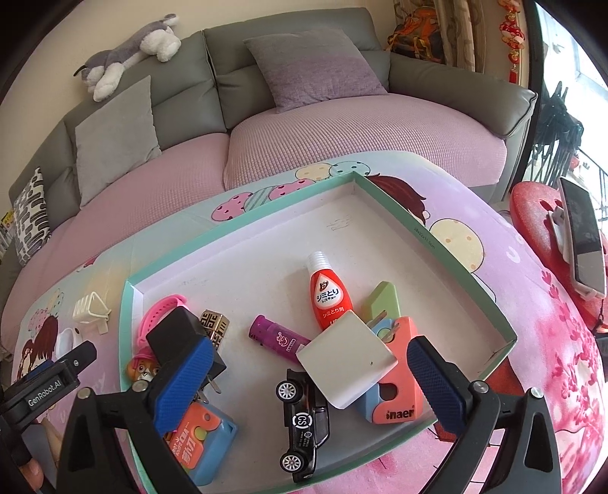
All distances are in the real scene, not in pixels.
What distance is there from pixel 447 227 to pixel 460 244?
2.5 centimetres

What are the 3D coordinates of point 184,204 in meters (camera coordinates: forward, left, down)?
(0.378, 0.230, -0.119)

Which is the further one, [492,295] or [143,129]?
[143,129]

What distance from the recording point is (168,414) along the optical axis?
60mm

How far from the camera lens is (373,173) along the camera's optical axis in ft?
0.932

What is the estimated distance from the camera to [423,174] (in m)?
0.274

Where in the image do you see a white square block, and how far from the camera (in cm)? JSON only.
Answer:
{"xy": [347, 364], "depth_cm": 11.4}

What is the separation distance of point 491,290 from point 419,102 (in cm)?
71.2

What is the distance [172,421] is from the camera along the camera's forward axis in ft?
0.201

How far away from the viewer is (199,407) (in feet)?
0.413

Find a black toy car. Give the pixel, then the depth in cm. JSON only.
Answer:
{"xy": [304, 425], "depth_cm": 10.7}

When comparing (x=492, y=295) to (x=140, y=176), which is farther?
(x=140, y=176)

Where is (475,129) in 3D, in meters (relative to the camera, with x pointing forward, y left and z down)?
(0.437, -0.463, -0.384)

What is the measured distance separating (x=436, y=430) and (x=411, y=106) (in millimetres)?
736

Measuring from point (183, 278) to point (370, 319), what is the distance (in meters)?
0.193

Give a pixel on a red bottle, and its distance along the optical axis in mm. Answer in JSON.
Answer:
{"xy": [330, 300], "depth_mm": 162}

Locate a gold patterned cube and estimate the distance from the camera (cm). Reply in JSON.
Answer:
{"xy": [214, 326], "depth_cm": 16.8}

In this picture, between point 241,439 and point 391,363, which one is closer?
point 391,363

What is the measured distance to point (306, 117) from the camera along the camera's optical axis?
50.3 cm

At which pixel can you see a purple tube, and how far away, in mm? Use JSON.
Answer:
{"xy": [279, 339], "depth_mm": 159}

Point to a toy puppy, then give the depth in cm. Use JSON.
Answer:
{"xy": [143, 371], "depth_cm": 13.5}

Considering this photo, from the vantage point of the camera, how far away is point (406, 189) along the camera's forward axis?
250mm

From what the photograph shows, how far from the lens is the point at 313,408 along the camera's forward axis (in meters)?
0.113
